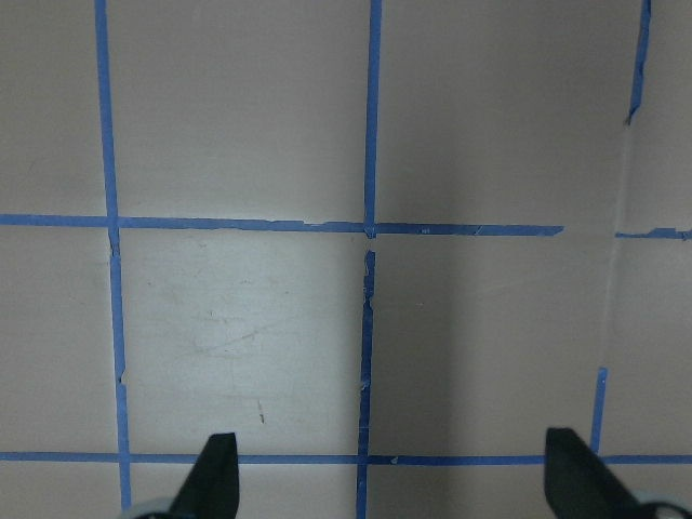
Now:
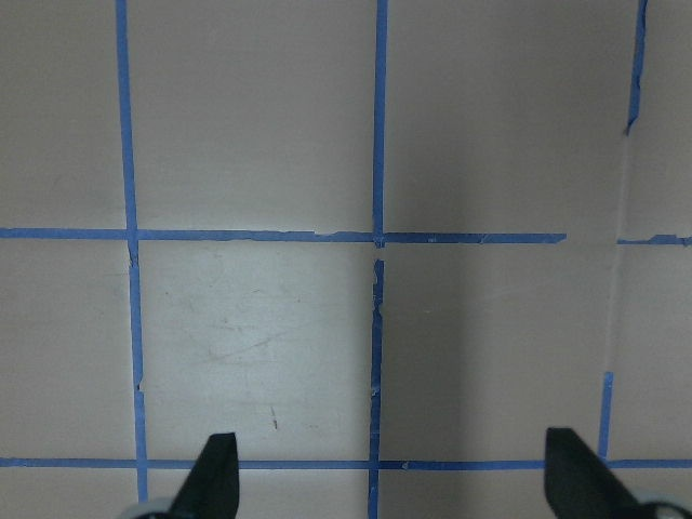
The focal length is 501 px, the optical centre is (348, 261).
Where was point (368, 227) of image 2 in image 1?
[359, 217]
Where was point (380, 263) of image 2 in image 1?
[371, 254]
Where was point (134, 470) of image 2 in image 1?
[116, 465]
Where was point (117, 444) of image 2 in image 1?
[98, 438]
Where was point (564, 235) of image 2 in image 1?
[561, 227]
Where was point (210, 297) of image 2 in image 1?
[194, 288]
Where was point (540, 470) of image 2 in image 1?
[532, 466]
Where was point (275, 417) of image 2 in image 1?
[261, 412]
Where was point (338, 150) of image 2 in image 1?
[329, 136]
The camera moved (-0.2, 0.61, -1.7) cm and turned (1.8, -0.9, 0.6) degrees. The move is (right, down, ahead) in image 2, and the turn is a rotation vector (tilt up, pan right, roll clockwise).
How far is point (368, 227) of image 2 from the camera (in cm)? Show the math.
In image 1: (359, 217)
Lens distortion: small
Without the rotation = (359, 217) rotated by (-1.8, 0.9, -0.6) degrees = (366, 233)
Shift in y = 233 - 227 = 6 px, too small to triangulate
Depth ≈ 49.3 cm
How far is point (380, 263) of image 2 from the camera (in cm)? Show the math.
In image 1: (371, 254)
Lens distortion: small
Without the rotation = (371, 254) rotated by (-1.8, 0.9, -0.6) degrees = (379, 269)
Shift in y = 269 - 263 = 6 px, too small to triangulate
Depth ≈ 49.8 cm
